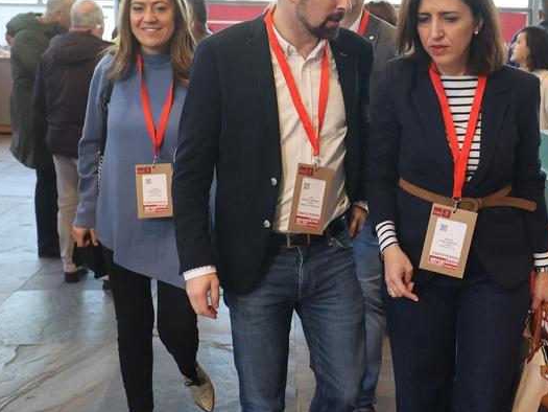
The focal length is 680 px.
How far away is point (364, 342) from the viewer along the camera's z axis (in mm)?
1874

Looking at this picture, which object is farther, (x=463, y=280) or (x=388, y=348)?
(x=388, y=348)

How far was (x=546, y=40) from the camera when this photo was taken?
3.71 metres

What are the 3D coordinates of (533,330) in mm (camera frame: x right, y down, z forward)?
(694, 335, 1755)

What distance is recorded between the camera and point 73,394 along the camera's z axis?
3066 millimetres

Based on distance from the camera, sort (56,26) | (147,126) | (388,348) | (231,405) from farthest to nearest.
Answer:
(56,26)
(388,348)
(231,405)
(147,126)

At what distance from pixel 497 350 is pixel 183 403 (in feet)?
5.39

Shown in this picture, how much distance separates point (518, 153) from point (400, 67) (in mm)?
378

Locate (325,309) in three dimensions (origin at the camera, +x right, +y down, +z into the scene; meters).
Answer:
(0.14, 0.27, 1.82)

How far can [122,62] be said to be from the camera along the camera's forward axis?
88.9 inches

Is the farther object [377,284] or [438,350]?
[377,284]

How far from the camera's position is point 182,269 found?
1688 millimetres

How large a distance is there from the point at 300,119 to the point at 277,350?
61 cm

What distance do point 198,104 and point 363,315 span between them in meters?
0.71

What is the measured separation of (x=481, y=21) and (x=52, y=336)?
9.32ft

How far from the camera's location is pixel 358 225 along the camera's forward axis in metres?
1.91

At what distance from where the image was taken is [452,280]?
1.69m

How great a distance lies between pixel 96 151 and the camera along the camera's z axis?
2.47 meters

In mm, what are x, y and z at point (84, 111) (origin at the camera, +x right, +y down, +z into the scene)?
(-1003, -513, 3791)

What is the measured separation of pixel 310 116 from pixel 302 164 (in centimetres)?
13

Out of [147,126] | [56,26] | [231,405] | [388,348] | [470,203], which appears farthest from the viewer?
[56,26]

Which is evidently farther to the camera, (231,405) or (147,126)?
(231,405)

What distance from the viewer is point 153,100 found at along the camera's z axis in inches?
88.5
